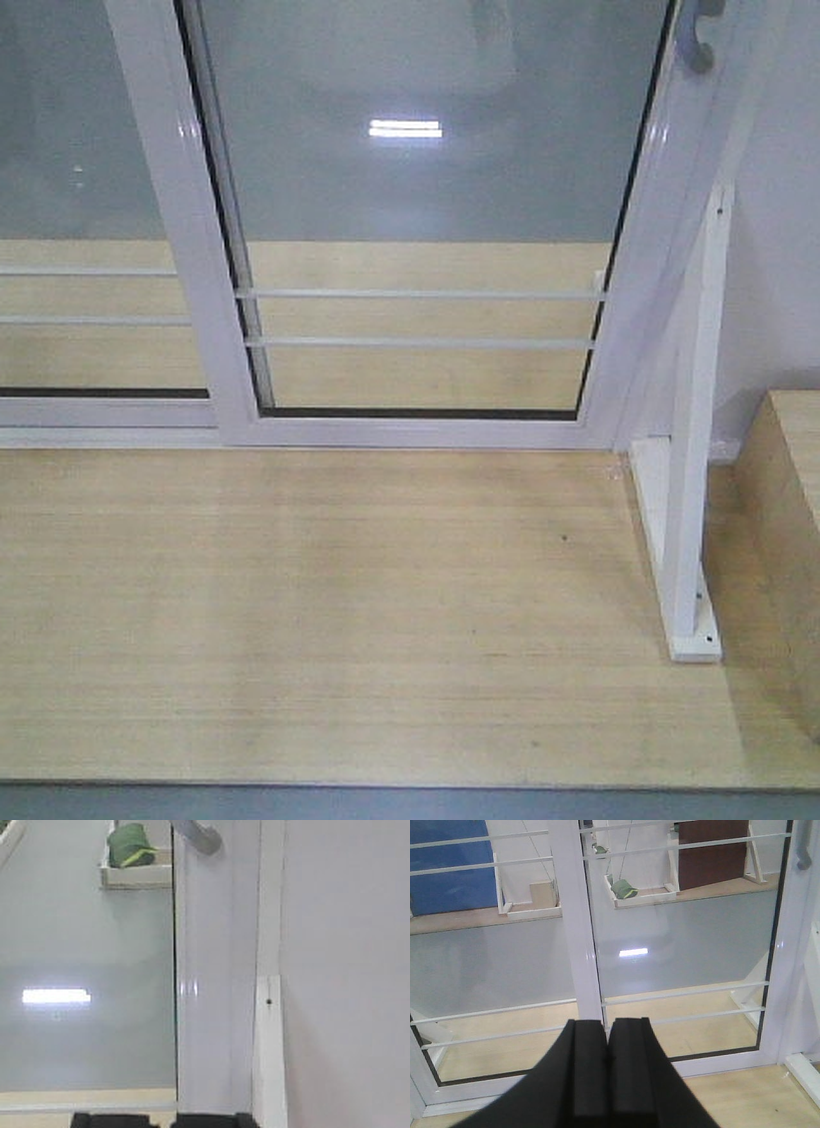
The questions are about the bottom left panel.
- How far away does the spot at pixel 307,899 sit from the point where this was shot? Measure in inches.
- 36.0 in.
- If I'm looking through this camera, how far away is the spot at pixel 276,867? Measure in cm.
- 89.7 cm.
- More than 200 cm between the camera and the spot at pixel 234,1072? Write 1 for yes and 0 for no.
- 0
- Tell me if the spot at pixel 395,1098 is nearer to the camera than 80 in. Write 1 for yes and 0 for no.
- 1
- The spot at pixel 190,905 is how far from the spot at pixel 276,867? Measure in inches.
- 4.5 in.
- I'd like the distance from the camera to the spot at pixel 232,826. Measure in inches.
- 33.9 in.
